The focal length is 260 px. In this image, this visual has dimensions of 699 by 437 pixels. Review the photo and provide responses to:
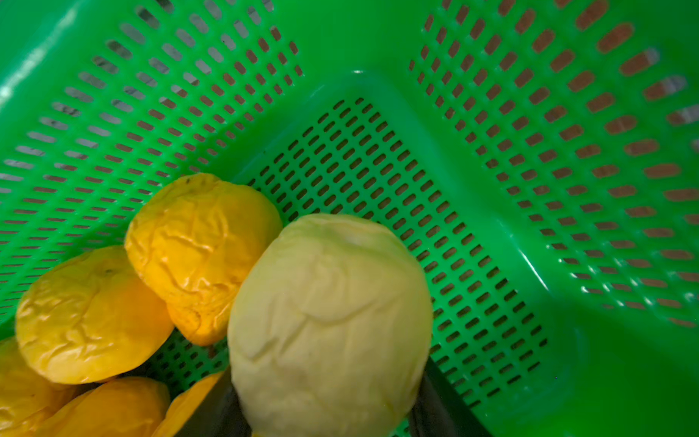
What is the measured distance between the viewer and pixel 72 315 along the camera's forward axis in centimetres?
10.6

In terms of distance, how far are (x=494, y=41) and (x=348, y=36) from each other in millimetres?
64

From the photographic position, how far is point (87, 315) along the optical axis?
0.107 metres

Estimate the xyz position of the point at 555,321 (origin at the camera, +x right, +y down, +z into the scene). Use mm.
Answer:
(101, 47, 134)

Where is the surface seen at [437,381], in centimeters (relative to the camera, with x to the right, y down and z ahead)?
(2.4, 4.1, 7.2)

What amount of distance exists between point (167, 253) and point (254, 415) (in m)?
0.066

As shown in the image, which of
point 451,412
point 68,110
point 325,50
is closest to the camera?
point 451,412

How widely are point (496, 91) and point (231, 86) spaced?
11.3 centimetres

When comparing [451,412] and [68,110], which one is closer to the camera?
[451,412]

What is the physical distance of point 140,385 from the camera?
142mm

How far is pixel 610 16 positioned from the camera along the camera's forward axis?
6.4 centimetres

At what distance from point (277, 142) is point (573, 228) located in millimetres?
146

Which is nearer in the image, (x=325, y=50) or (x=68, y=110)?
(x=68, y=110)

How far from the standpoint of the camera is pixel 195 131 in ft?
0.406

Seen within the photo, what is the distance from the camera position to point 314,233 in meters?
0.077

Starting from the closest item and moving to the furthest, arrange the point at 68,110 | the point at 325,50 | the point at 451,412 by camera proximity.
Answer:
the point at 451,412 → the point at 68,110 → the point at 325,50

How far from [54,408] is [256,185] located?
0.161 m

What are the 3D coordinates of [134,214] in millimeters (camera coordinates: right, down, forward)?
(-127, -2, 141)

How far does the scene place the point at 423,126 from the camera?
135mm

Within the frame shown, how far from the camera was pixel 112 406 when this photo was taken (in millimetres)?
127

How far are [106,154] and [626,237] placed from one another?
0.672 ft

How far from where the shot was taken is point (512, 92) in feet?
0.307
